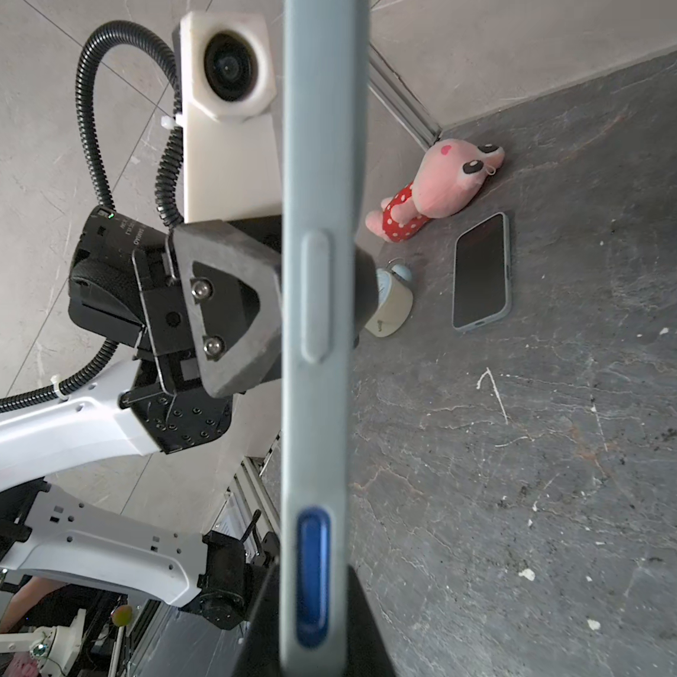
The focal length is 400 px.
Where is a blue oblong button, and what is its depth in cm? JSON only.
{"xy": [315, 519], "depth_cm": 5.8}
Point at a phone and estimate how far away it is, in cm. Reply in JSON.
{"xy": [481, 282], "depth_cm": 49.3}
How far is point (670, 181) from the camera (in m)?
0.37
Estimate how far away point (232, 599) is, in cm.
47.8
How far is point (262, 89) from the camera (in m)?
0.17
